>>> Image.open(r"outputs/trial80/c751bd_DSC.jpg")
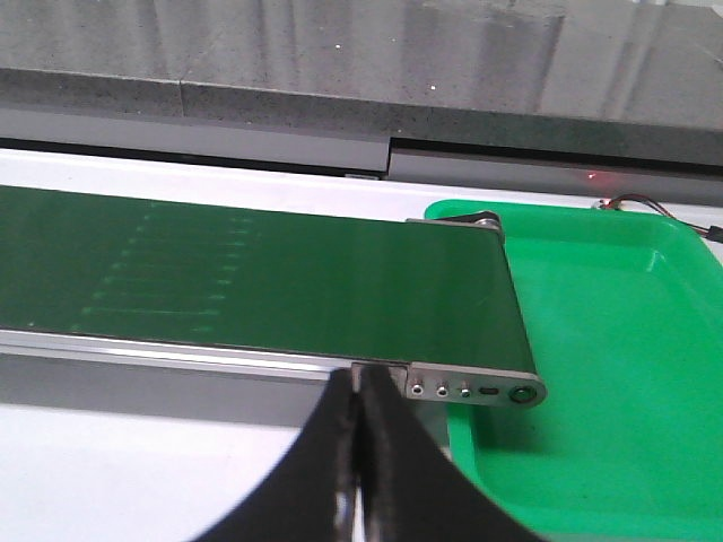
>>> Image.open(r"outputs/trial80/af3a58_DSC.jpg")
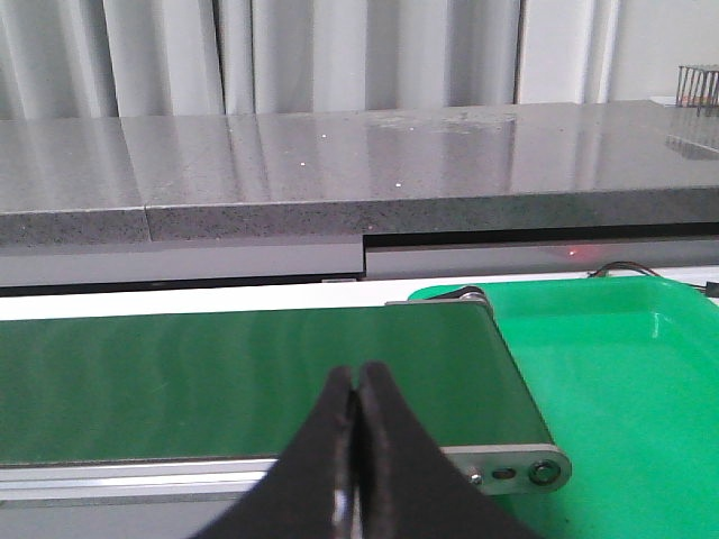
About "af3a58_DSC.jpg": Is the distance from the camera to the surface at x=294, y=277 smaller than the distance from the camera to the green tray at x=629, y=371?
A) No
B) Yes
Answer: A) No
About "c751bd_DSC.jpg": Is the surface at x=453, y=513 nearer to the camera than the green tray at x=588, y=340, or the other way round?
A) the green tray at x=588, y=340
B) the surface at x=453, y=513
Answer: B) the surface at x=453, y=513
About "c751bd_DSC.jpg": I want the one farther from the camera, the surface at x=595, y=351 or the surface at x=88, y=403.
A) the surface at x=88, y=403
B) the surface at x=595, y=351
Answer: B) the surface at x=595, y=351
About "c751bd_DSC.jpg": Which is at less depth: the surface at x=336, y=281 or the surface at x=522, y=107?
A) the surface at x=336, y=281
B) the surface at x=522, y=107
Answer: A) the surface at x=336, y=281
